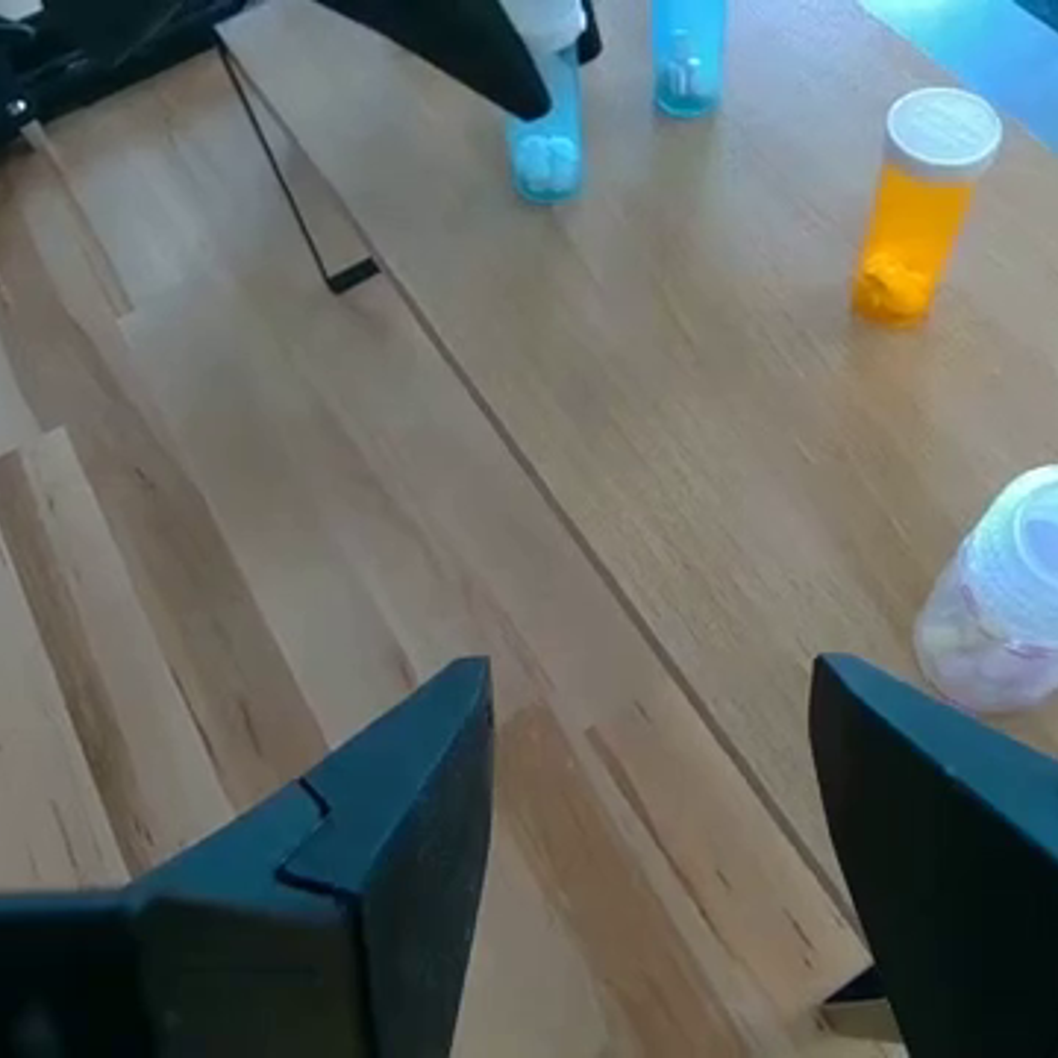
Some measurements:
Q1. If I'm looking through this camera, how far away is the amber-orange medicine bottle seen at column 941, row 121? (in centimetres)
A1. I'd estimate 22.3cm.

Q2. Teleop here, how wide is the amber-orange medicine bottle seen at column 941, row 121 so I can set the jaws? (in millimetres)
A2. About 22mm across.

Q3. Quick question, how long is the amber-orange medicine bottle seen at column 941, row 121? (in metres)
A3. Around 0.064m long.

